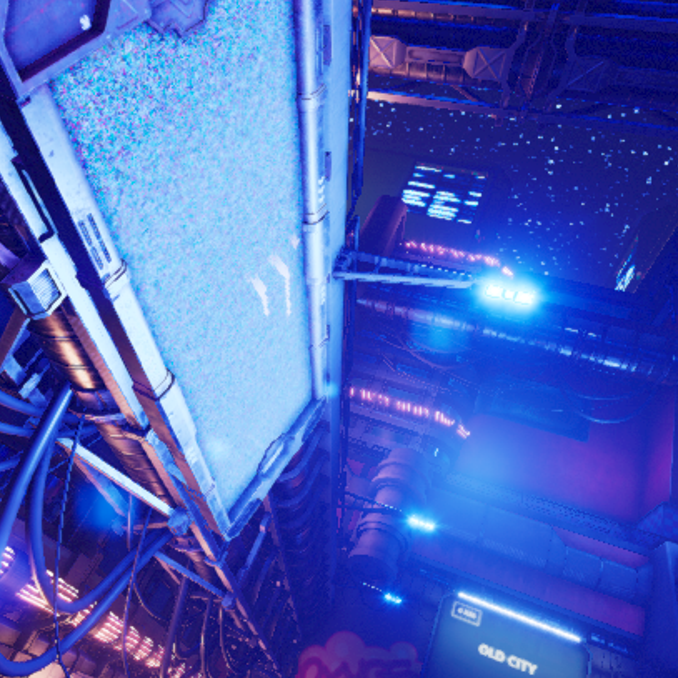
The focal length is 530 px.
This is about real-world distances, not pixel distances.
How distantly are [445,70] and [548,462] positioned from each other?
38457 mm

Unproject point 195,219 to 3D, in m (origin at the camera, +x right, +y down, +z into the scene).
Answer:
(-1.25, -1.00, 4.66)

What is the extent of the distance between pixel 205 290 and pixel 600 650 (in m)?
31.3

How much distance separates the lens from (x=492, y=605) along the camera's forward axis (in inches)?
1087

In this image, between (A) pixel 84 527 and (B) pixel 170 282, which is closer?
(B) pixel 170 282

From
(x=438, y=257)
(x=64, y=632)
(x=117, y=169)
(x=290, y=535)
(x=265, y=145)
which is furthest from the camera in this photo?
(x=438, y=257)

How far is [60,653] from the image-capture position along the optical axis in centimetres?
678

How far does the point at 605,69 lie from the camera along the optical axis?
561 inches

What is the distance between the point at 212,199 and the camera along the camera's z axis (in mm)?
4782

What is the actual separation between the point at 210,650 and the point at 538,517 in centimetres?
2622

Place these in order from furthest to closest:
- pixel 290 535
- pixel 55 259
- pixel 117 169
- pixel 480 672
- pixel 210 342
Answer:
1. pixel 480 672
2. pixel 290 535
3. pixel 210 342
4. pixel 55 259
5. pixel 117 169

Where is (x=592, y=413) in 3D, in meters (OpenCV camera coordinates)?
(22.27, 7.10, 49.84)

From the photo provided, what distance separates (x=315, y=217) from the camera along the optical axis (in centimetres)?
640

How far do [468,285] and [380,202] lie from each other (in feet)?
165

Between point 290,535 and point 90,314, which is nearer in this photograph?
point 90,314

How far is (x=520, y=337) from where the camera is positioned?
4845cm

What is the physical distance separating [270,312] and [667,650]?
31.5 m

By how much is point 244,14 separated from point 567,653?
31.6 m

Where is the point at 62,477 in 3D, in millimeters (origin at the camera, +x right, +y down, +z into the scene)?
(-6901, 3444, 12252)

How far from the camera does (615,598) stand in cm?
3117

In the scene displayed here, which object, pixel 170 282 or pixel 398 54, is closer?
pixel 170 282

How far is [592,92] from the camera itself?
48.1 ft

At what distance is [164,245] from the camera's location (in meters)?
4.41
